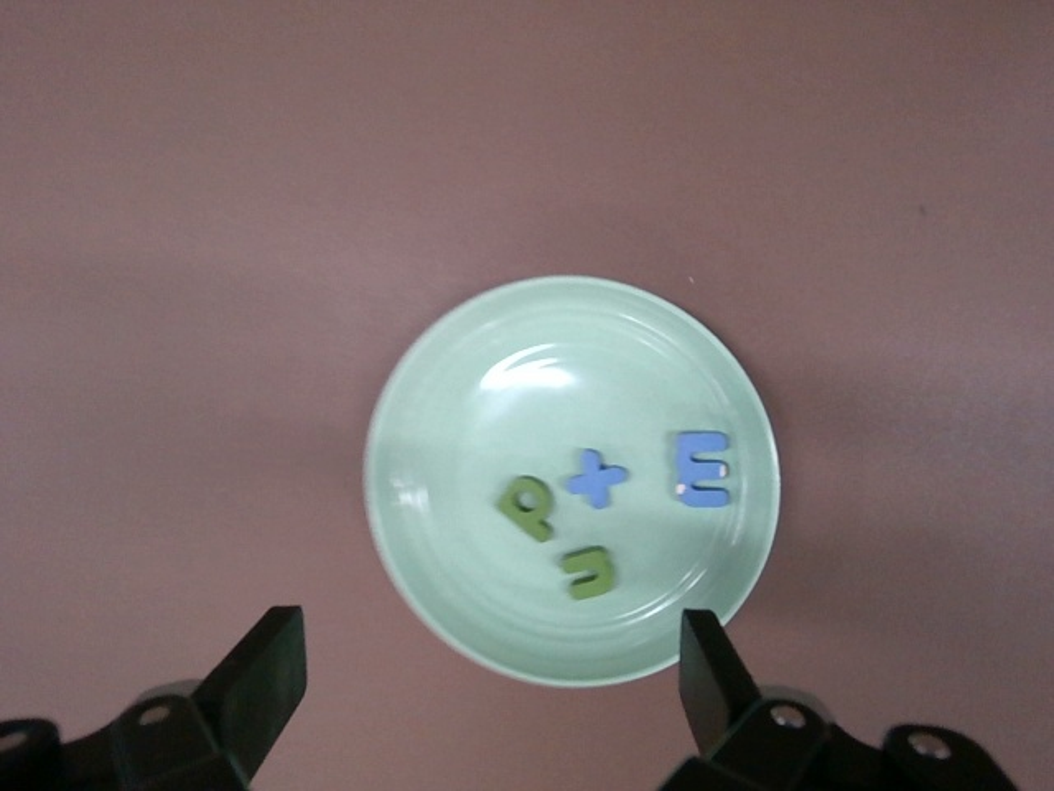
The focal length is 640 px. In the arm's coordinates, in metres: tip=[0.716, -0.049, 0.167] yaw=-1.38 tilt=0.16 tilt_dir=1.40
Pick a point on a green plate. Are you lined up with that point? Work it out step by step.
Green plate: pixel (572, 470)
Spot straight below the gripper: (563, 512)
Offset right in the picture ≈ 0.005 m
Offset up in the picture ≈ 0.022 m
Picture right, in the arm's axes = (cos(yaw), sin(yaw)) = (cos(-1.38), sin(-1.38)) = (0.190, -0.982)
Picture up, in the arm's axes = (-sin(yaw), cos(yaw)) = (0.982, 0.190)
Move = offset right × picture right + offset up × picture up = 0.005 × (0.190, -0.982) + 0.022 × (0.982, 0.190) = (0.023, -0.001) m
Target = tip + move = (0.716, -0.049) + (0.023, -0.001) = (0.739, -0.050) m
Distance to move = √(0.023² + (-0.001)²) = 0.023 m
Lined up (within 0.02 m)? 0.023 ≥ 0.02, so no
